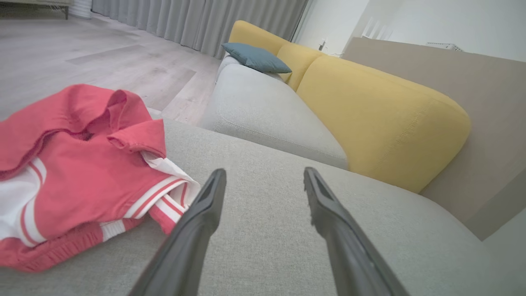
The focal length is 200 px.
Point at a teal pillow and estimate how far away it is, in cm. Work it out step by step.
Location: (254, 56)
Edges: (222, 44), (290, 71)
Apparent size = √((290 - 222)² + (71 - 44)²) = 73 px
True size ≈ 64.3 cm
Distance = focal length · true size / apparent size = 200 · 64.3 / 73 = 176.2 cm
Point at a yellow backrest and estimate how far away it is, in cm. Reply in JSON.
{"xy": [399, 126], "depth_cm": 68.4}
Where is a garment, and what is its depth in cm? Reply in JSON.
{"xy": [88, 173], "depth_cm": 17.5}
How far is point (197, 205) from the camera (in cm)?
7.9
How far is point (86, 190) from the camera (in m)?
0.164
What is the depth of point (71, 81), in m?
1.093
